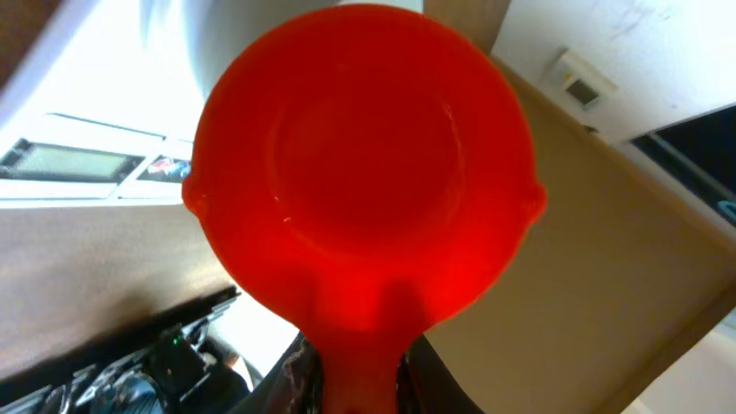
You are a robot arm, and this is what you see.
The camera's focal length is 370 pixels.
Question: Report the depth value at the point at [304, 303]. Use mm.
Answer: 84 millimeters.

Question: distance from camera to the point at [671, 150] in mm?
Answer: 929 millimeters.

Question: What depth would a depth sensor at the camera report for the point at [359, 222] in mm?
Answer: 90 millimeters.

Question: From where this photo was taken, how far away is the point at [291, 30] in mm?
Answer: 76 millimeters.

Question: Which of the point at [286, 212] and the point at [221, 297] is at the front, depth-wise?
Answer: The point at [286, 212].

